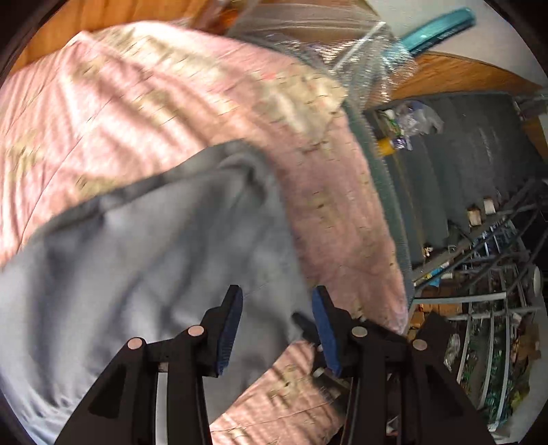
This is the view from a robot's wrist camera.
Query: i need the depth for pixel 253,289
(A) 7 in
(B) 9 in
Result: A
Query: Camera-to-pixel 164,225 range?
(A) 7 in
(B) 5 in
Result: B
Query: From the camera, how far is pixel 246,301?
(A) 6 in
(B) 9 in
(C) 14 in
Result: A
Query: Is pixel 222,77 farther from the camera than pixel 336,321, or is it the other way around?
(A) pixel 336,321
(B) pixel 222,77
Result: B
Query: Measure pixel 253,289 to pixel 168,207, straight line.
(A) 4 in
(B) 2 in
Result: A
